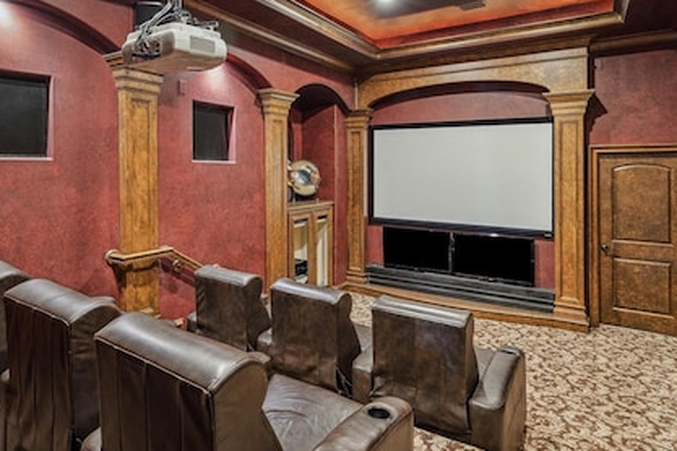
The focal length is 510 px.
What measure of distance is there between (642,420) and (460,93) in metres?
4.21

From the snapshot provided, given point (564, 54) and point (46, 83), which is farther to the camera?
point (564, 54)

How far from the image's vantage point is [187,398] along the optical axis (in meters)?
1.09

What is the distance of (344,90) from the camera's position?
22.2 feet

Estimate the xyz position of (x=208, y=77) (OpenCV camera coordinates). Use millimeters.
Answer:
(-1219, -1374, 4744)

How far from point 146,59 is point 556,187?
4514 millimetres

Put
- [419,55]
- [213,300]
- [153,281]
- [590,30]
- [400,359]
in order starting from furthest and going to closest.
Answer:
[419,55]
[590,30]
[153,281]
[213,300]
[400,359]

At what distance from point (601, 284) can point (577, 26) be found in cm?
265

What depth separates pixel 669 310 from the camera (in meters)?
5.39

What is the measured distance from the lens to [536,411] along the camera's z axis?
140 inches

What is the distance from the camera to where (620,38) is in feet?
17.8

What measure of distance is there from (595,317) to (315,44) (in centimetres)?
421

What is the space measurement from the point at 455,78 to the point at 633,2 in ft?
6.82

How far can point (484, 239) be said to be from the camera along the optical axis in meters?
6.33

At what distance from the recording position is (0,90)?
3191 mm

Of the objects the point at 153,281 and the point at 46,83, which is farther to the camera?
the point at 153,281

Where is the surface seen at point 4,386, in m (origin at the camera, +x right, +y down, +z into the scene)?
(-1.35, 0.65, 1.91)

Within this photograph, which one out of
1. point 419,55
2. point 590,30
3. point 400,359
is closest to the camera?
point 400,359

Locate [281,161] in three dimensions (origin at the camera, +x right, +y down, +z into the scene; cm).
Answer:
(-63, -69, 555)

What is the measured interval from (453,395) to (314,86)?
4.61 m

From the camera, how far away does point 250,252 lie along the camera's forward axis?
5248mm

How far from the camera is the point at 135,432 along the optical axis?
123 cm
